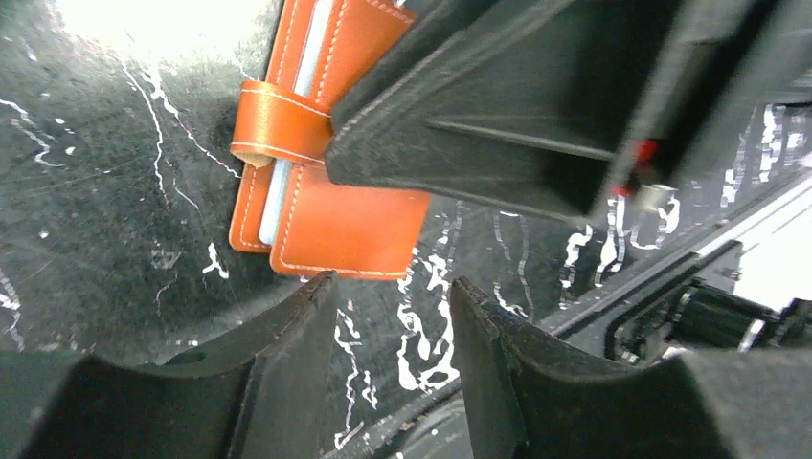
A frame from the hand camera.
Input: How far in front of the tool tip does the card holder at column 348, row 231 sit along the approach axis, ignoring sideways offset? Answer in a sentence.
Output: The fingertips would draw level with the card holder at column 348, row 231 after a forward move of 2.1cm.
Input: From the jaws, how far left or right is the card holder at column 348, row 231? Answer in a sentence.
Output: The off-center distance of the card holder at column 348, row 231 from the gripper centerline is 1.7cm left.
